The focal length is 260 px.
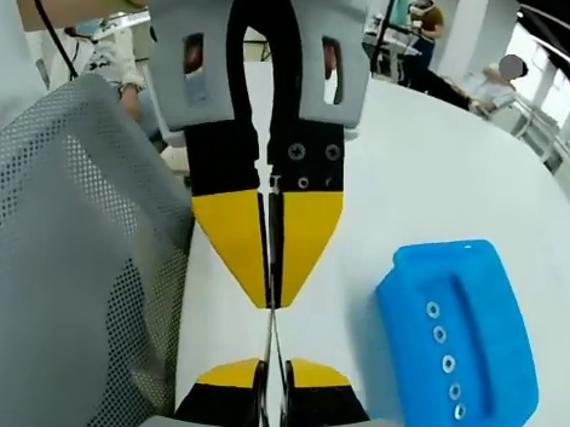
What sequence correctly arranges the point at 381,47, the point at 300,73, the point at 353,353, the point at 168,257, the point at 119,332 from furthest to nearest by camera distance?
the point at 381,47, the point at 168,257, the point at 353,353, the point at 119,332, the point at 300,73

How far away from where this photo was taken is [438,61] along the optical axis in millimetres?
2985

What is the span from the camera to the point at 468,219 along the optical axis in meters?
0.28

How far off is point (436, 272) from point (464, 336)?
0.07 m

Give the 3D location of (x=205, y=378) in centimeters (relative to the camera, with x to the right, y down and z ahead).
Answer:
(-2.8, 5.7, 7.3)

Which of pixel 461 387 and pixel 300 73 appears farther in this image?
pixel 461 387

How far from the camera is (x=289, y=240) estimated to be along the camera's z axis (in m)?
0.08

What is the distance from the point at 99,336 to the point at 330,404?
147 mm

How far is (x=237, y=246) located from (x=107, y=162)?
13.8 cm

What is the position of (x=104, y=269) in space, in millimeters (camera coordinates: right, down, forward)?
(-121, 35, 138)

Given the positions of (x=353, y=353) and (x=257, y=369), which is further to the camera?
(x=353, y=353)

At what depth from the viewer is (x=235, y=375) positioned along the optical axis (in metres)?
0.08

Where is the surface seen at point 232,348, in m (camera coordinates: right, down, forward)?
(-0.035, 0.091, 0.153)

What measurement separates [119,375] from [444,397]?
0.24 meters

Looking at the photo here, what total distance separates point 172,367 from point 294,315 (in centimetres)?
10.2

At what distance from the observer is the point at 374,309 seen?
0.605 feet

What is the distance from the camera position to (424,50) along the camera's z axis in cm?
160.6

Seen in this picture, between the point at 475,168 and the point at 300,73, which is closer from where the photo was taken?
the point at 300,73

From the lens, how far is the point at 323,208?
0.08 meters

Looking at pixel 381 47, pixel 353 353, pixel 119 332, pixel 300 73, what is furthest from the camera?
pixel 381 47

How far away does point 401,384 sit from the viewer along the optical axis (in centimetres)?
13.8

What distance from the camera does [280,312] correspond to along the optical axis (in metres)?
0.17
